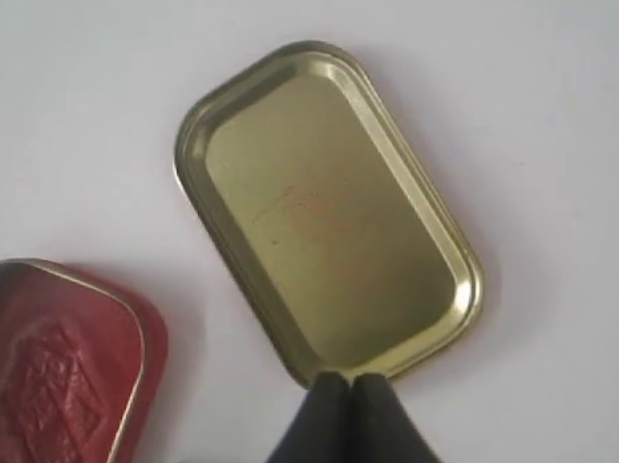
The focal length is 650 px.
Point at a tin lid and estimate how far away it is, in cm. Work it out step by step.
Pixel: (323, 212)
Opposite edges: (237, 75), (414, 366)
Size in pixels = sqrt((414 - 237)**2 + (366 - 75)**2) = 341 px
Physical size ~ 14.2 cm
Depth = focal length * physical size / size in pixels = 650 * 14.2 / 341 = 27.1 cm
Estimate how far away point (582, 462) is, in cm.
25.6
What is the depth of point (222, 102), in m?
0.278
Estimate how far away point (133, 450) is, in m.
0.279
